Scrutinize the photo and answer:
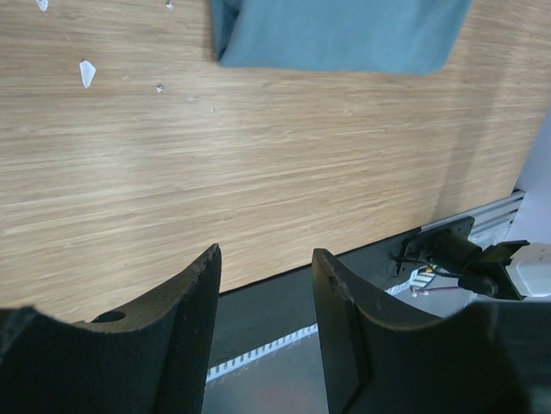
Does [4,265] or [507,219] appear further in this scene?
[507,219]

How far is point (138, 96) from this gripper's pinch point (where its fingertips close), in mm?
164

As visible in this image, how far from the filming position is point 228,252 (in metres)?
0.349

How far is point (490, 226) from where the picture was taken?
70.4 centimetres

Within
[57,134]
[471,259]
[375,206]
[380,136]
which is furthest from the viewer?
[471,259]

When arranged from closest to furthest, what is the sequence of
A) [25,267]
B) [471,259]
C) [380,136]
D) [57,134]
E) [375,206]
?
1. [57,134]
2. [25,267]
3. [380,136]
4. [375,206]
5. [471,259]

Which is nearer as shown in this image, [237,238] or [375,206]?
[237,238]

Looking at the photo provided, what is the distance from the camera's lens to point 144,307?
0.262 ft

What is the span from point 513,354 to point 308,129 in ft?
1.045

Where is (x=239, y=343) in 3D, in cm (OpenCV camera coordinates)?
(-4.5, 16.6, 41.5)

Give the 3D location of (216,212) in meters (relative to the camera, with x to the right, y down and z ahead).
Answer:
(-0.056, 0.003, 0.320)

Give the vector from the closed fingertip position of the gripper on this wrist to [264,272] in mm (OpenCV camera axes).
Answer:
(-10, 56, 242)

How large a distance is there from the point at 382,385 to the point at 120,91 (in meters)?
0.242

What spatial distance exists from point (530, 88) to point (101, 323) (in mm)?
699

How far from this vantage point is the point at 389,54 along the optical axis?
0.337m

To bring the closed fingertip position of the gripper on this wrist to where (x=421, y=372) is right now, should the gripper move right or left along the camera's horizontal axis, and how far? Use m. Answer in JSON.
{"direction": "right", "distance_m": 0.024}

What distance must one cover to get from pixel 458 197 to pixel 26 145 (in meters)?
0.595

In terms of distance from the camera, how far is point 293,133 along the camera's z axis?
32.8 centimetres

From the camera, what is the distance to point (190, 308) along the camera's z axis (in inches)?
3.36

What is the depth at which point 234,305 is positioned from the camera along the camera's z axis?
1.261 ft

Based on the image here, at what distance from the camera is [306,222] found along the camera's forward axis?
39.3cm

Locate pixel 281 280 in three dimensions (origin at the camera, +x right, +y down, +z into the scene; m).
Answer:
(0.007, 0.087, 0.411)

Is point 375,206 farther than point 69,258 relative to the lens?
Yes

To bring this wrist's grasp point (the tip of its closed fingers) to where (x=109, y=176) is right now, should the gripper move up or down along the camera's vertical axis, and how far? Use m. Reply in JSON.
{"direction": "up", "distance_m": 0.043}

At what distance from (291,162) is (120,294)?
0.665 feet

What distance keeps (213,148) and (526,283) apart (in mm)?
440

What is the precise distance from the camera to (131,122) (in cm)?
24.5
